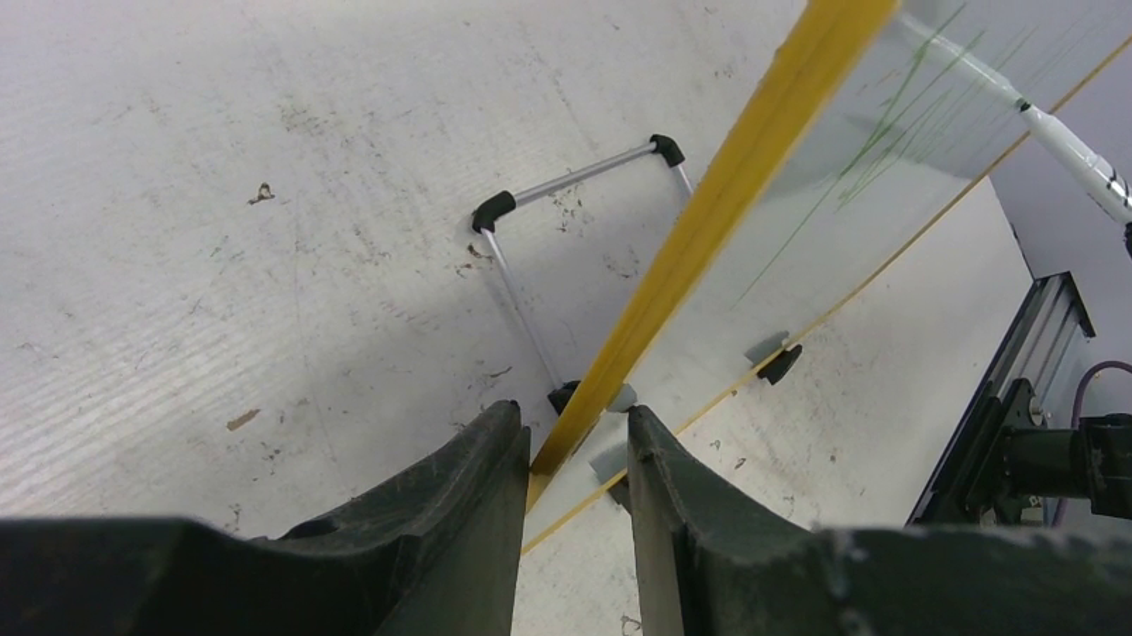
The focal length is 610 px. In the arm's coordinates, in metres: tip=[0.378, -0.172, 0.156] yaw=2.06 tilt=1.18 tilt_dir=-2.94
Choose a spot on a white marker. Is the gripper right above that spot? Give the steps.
White marker: at (1122, 203)
Spot straight below the gripper: (396, 437)
Offset right in the image ≈ 0.181 m
Offset up in the image ≈ 0.078 m
Image right, in the arm's axes = (cos(yaw), sin(yaw)) = (cos(2.06), sin(2.06)) = (-0.470, 0.883)
Image up, in the arm's axes = (-sin(yaw), cos(yaw)) = (-0.883, -0.470)
Move = offset right × image right + offset up × image up = 0.181 × (-0.470, 0.883) + 0.078 × (-0.883, -0.470) = (-0.154, 0.123) m
New position = tip + move = (0.378, -0.172) + (-0.154, 0.123) = (0.224, -0.049) m
Distance to move = √((-0.154)² + 0.123²) = 0.197 m
Lined up (within 0.02 m)? 0.197 ≥ 0.02, so no
